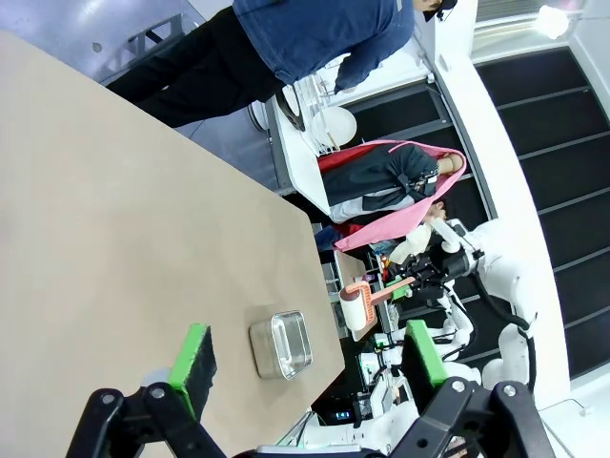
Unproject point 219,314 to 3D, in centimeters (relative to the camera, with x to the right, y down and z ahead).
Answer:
(-14.0, 13.3, 55.6)

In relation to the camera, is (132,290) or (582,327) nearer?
(132,290)

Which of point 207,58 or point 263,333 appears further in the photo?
point 207,58

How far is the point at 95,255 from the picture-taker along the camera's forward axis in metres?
0.35

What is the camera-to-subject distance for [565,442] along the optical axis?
2.63 meters

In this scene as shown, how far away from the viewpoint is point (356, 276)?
103.12 inches

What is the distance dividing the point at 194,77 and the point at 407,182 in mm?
1400

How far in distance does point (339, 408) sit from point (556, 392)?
357.5 centimetres

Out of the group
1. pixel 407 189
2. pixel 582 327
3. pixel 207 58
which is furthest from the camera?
pixel 582 327

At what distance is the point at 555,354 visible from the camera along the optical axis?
3.69 m

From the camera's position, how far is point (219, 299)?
0.57 meters

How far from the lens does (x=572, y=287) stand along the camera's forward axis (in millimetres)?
3797

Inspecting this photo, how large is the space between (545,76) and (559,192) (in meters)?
1.91

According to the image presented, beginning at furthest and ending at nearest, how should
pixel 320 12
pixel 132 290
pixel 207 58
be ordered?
pixel 207 58, pixel 320 12, pixel 132 290

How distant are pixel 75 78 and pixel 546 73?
240.30 inches

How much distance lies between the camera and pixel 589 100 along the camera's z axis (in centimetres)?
388.6

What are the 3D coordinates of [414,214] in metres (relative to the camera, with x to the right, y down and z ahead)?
(0.683, -0.125, 2.074)

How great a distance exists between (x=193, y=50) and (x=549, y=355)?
5.15 m

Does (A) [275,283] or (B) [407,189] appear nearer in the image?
(A) [275,283]

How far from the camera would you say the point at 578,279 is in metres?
3.78

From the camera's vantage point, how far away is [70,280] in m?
0.30

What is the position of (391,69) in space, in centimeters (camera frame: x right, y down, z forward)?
(130.4, -246.2, 466.9)

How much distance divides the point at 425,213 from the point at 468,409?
2.26m
